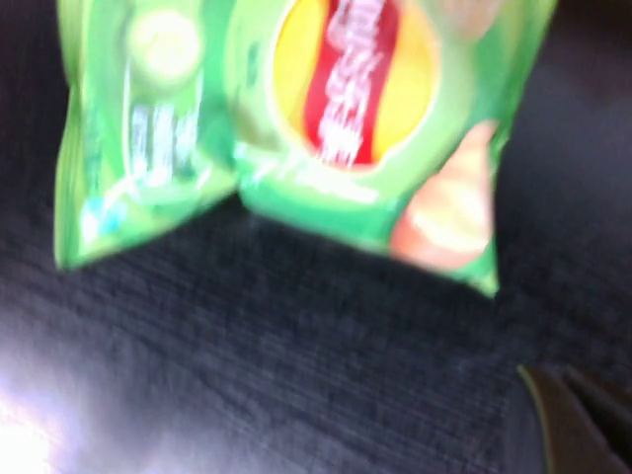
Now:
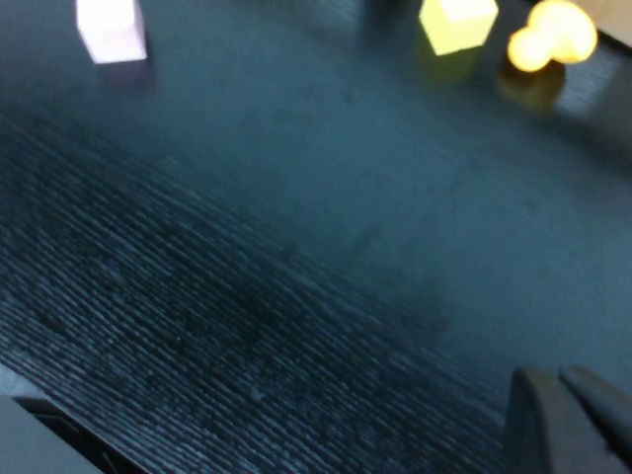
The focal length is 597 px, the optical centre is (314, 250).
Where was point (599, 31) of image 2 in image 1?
out of view
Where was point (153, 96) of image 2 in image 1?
out of view
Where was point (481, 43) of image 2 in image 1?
out of view
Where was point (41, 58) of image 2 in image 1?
out of view
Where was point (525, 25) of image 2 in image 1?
out of view
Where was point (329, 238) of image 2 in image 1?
[221, 296]
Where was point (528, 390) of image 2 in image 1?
on the gripper
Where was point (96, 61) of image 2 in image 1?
out of view
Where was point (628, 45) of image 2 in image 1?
out of view
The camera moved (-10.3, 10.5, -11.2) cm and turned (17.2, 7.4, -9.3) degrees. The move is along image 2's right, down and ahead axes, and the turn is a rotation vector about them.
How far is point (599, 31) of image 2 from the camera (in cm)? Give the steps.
Match in image 1: out of view, so can't triangulate
Depth ≈ 44.6 cm
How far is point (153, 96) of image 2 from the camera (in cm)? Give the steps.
Match in image 1: out of view, so can't triangulate
Depth ≈ 40.3 cm
